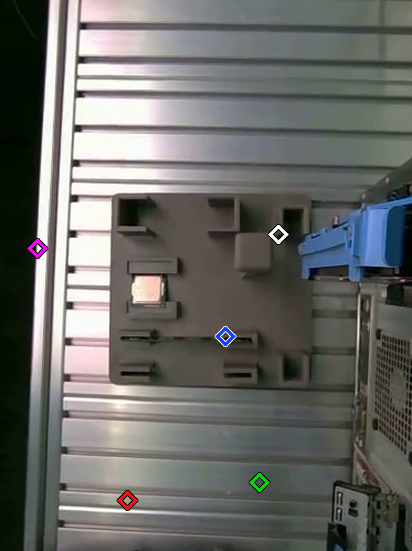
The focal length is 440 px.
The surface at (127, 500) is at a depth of 0.475 meters.
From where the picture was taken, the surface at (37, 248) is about 0.491 meters away.
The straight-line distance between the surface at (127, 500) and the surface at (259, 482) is 0.144 meters.
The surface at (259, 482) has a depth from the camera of 0.468 meters.
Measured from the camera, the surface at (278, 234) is 0.438 meters away.
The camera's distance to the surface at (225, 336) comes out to 0.446 meters.
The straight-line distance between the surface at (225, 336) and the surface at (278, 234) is 0.117 meters.
